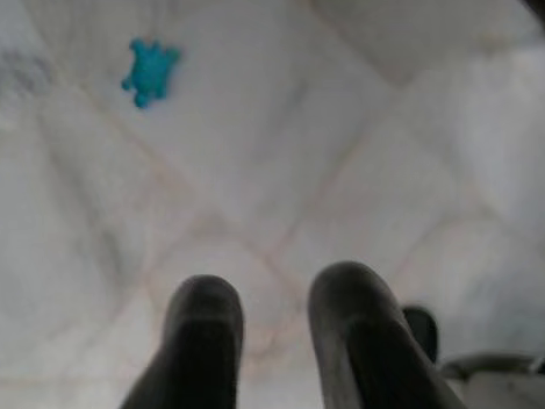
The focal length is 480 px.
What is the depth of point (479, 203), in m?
0.619
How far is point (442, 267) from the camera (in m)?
0.631
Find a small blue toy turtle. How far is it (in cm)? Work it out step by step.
Position in the image: (151, 70)
Endpoints: (136, 105), (157, 43)
Span in the image = √((157 − 136)² + (105 − 43)²) = 65 px
Actual span ≈ 9.0 cm
Depth = focal length × actual span ÷ span in the image = 480 × 9.0 ÷ 65 = 66.5 cm
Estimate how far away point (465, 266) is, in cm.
62.7
